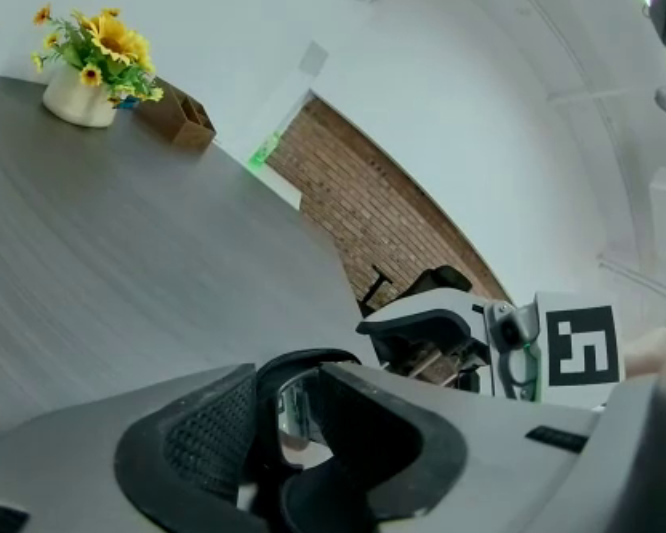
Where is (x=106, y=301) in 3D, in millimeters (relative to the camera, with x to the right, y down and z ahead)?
(-153, 28, 122)

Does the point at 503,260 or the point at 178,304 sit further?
the point at 503,260

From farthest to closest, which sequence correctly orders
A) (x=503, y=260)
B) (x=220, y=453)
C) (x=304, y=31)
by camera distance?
(x=503, y=260), (x=304, y=31), (x=220, y=453)

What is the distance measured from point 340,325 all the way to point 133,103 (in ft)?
1.579

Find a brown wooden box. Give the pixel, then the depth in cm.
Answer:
(175, 117), 44.7 cm

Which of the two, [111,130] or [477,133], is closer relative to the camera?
[111,130]

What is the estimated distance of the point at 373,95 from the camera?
1.554 metres

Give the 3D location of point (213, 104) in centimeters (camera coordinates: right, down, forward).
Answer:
(-53.3, -76.5, 90.1)

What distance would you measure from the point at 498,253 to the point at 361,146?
162.3 centimetres

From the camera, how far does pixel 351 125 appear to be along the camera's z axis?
177.4 cm

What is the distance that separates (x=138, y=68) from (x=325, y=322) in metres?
0.493

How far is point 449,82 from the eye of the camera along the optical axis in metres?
1.561

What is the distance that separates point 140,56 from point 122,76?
0.079 meters

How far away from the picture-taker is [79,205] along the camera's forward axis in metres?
0.144

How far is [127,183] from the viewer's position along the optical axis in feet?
0.746

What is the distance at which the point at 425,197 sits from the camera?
6.777 ft

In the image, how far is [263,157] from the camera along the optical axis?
3.297ft

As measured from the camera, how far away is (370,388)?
3.47 inches
